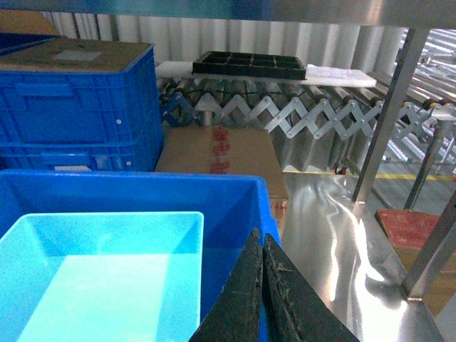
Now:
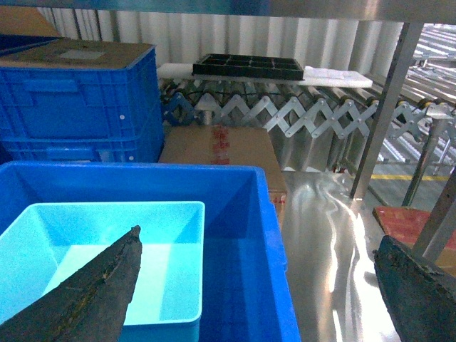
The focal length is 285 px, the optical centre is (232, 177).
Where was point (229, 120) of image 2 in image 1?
[229, 120]
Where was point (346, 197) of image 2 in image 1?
[348, 200]
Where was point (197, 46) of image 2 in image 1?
[197, 43]
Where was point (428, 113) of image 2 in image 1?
[433, 114]
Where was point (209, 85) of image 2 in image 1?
[210, 83]
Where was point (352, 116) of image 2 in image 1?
[355, 117]
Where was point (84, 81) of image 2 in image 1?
[79, 85]
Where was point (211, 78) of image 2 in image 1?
[212, 76]
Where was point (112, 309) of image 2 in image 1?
on the gripper
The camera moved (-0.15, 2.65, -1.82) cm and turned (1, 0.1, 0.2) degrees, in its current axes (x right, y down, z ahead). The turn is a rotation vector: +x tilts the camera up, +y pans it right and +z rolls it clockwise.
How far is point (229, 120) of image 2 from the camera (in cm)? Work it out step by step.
Same point in image 1: (229, 120)
Lens distortion: small
Without the rotation = (229, 120) rotated by (-1, -0.1, -0.2) degrees = (228, 125)
Disparity in y = 125 − 120 = 5 px, too small to triangulate
Depth ≈ 114.0 cm
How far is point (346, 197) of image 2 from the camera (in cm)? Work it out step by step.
Same point in image 1: (348, 200)
Lens distortion: small
Without the rotation = (348, 200) rotated by (-1, -0.1, -0.2) degrees = (348, 205)
Disparity in y = 205 − 197 = 8 px, too small to triangulate
Depth ≈ 105.4 cm
